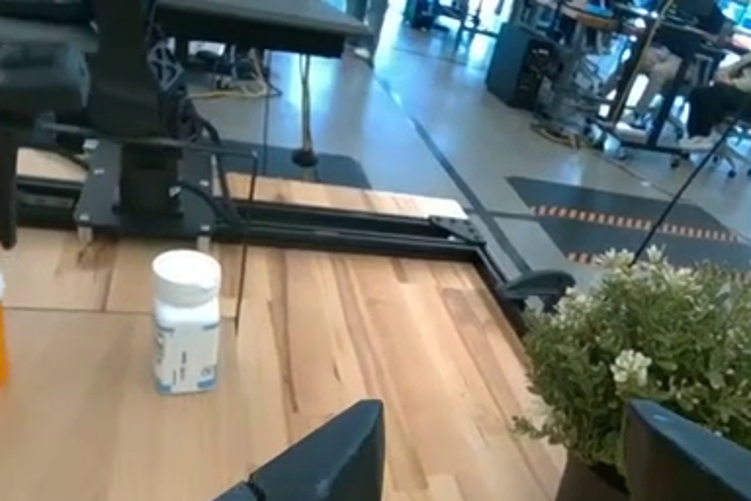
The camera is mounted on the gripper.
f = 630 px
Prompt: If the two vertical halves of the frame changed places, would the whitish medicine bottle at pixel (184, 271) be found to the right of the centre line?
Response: yes

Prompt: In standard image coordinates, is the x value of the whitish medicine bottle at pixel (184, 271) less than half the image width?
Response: yes

